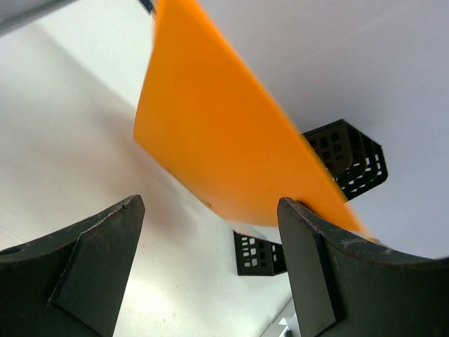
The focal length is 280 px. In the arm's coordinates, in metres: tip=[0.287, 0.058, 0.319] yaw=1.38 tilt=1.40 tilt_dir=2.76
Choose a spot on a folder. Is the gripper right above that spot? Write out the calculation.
Folder: at (218, 134)
Going straight down, the gripper lands at: (34, 254)
Offset right in the image ~ 0.043 m
Offset up in the image ~ 0.078 m
Image right, in the arm's axes = (cos(yaw), sin(yaw)) = (cos(1.38), sin(1.38)) = (0.190, 0.982)
Image up, in the arm's axes = (-sin(yaw), cos(yaw)) = (-0.982, 0.190)
Move = offset right * image right + offset up * image up = 0.043 * (0.190, 0.982) + 0.078 * (-0.982, 0.190) = (-0.068, 0.057) m
New position = tip + move = (0.287, 0.058) + (-0.068, 0.057) = (0.219, 0.115) m
Distance to move = sqrt((-0.068)**2 + 0.057**2) = 0.089 m
Lined up (within 0.02 m)? 0.089 >= 0.02, so no
